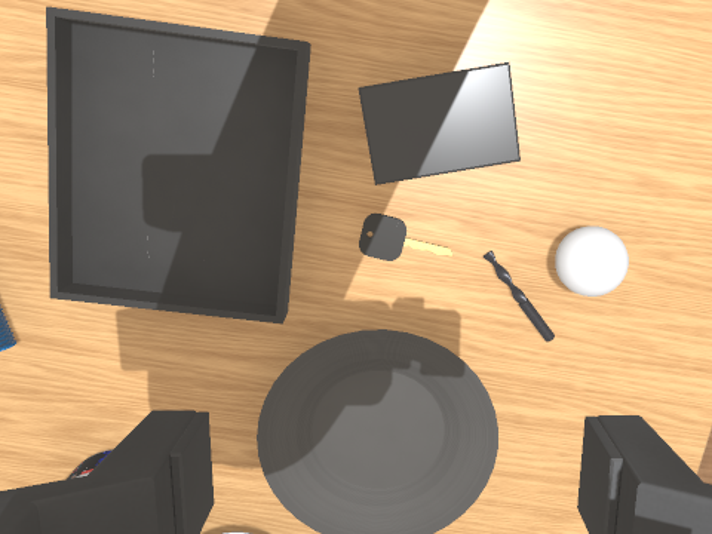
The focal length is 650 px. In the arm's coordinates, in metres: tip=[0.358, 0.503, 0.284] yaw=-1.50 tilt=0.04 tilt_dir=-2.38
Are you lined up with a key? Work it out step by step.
Key: at (390, 239)
Going straight down, the gripper lands at: (389, 217)
Gap right in the picture ≈ 0.001 m
Gap up in the picture ≈ -0.014 m
Picture right, in the arm's axes = (cos(yaw), sin(yaw)) = (cos(-1.50), sin(-1.50)) = (0.071, -0.997)
Picture up, in the arm's axes = (-sin(yaw), cos(yaw)) = (0.997, 0.071)
Move = gap right × picture right + gap up × picture up = 0.001 × (0.071, -0.997) + (-0.014) × (0.997, 0.071) = (-0.014, -0.002) m
New position = tip + move = (0.358, 0.503) + (-0.014, -0.002) = (0.344, 0.501) m
Length of the move = √((-0.014)² + (-0.002)²) = 0.014 m
Lined up (within 0.02 m)? 0.014 < 0.02, so yes
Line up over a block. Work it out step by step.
Block: at (441, 123)
Going straight down, the gripper lands at: (389, 217)
Gap right in the picture ≈ 0.025 m
Gap up in the picture ≈ 0.059 m
Picture right, in the arm's axes = (cos(yaw), sin(yaw)) = (cos(-1.50), sin(-1.50)) = (0.071, -0.997)
Picture up, in the arm's axes = (-sin(yaw), cos(yaw)) = (0.997, 0.071)
Move = gap right × picture right + gap up × picture up = 0.025 × (0.071, -0.997) + 0.059 × (0.997, 0.071) = (0.061, -0.021) m
New position = tip + move = (0.358, 0.503) + (0.061, -0.021) = (0.419, 0.482) m
Length of the move = √(0.061² + (-0.021)²) = 0.065 m
Lined up before moving (within 0.02 m)? 0.065 ≥ 0.02, so no
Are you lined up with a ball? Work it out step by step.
Ball: at (592, 261)
Going straight down, the gripper lands at: (389, 217)
Gap right in the picture ≈ 0.116 m
Gap up in the picture ≈ -0.018 m
Picture right, in the arm's axes = (cos(yaw), sin(yaw)) = (cos(-1.50), sin(-1.50)) = (0.071, -0.997)
Picture up, in the arm's axes = (-sin(yaw), cos(yaw)) = (0.997, 0.071)
Move = gap right × picture right + gap up × picture up = 0.116 × (0.071, -0.997) + (-0.018) × (0.997, 0.071) = (-0.010, -0.117) m
New position = tip + move = (0.358, 0.503) + (-0.010, -0.117) = (0.348, 0.386) m
Length of the move = √((-0.010)² + (-0.117)²) = 0.117 m
Lined up (within 0.02 m)? 0.117 ≥ 0.02, so no
